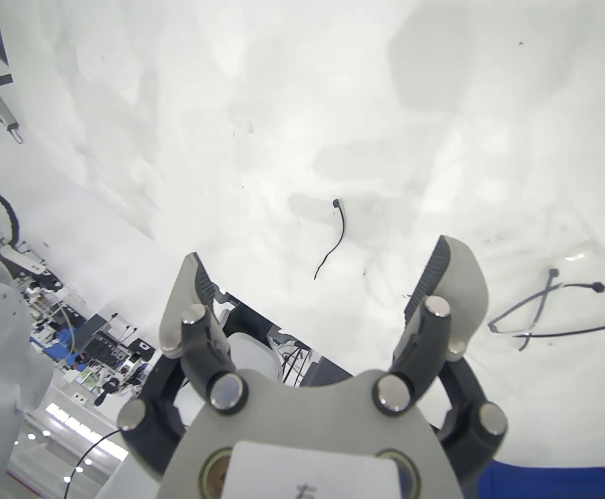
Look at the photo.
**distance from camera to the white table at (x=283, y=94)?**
Maybe 129mm.

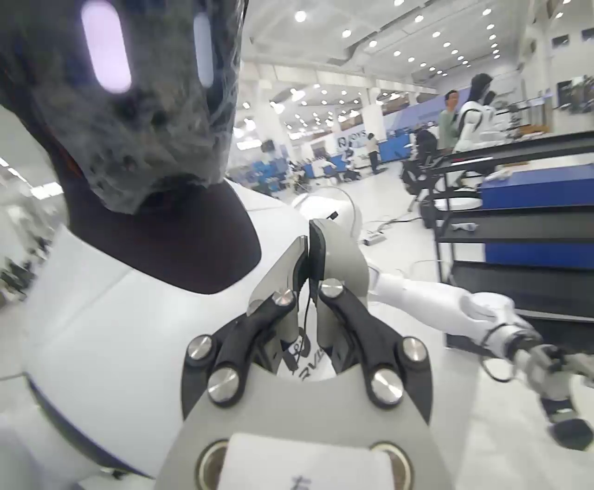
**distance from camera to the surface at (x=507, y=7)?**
Maybe 4065mm.

